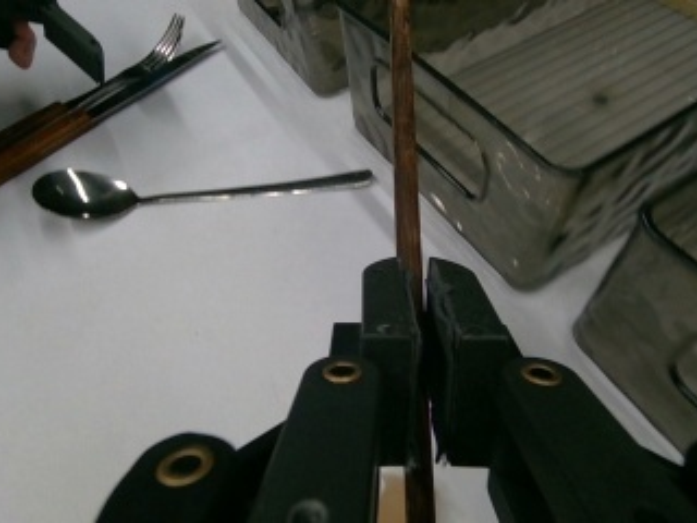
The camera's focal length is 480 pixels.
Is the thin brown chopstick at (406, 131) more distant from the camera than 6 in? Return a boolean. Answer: False
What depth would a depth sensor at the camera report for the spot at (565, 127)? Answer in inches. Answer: About 10.4 in
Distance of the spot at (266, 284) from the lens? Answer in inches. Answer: About 9.0 in
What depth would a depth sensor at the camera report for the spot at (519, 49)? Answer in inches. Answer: About 12.3 in
